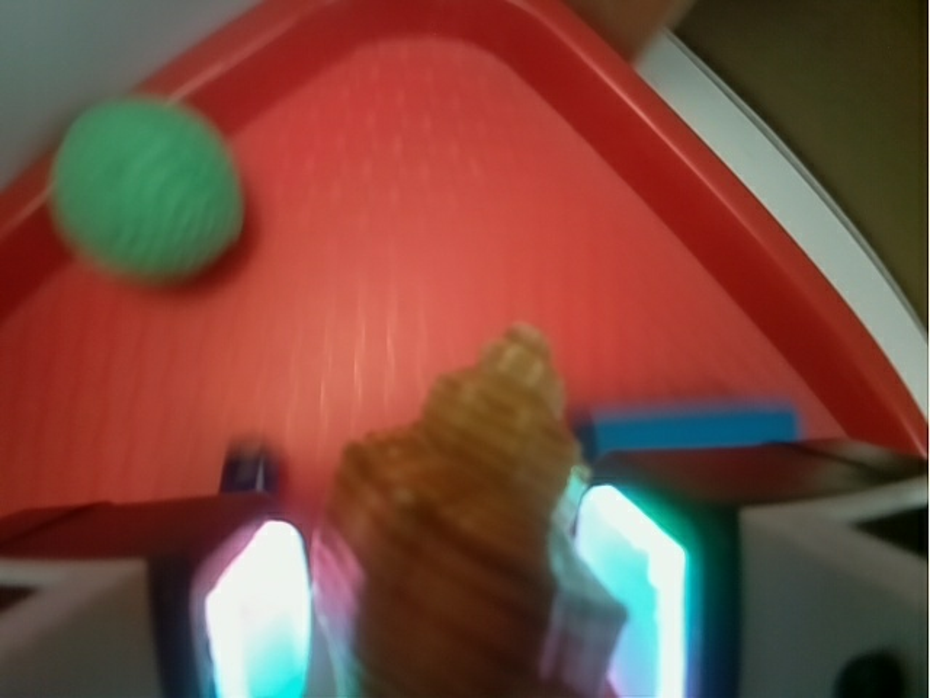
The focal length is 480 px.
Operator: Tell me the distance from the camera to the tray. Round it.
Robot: 14 cm
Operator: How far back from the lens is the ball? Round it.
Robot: 10 cm
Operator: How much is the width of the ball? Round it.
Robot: 4 cm
